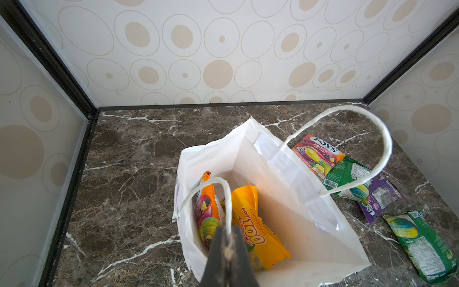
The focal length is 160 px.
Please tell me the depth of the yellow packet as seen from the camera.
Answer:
about 290 mm
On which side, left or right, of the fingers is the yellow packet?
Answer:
right
